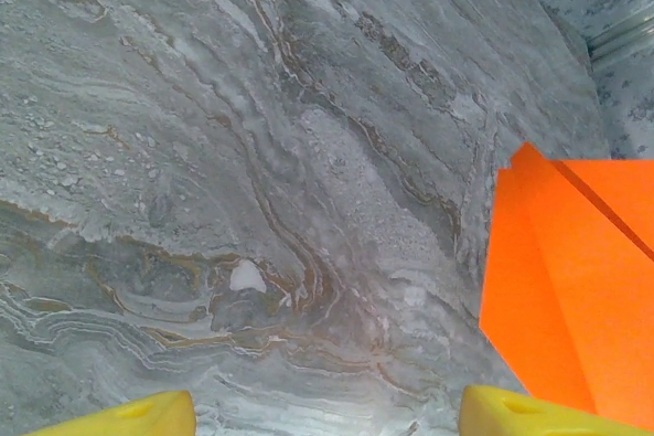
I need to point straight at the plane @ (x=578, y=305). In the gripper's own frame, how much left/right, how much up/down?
13.6 centimetres to the right; 5.4 centimetres down.
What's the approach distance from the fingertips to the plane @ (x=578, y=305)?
Roughly 12.7 centimetres.
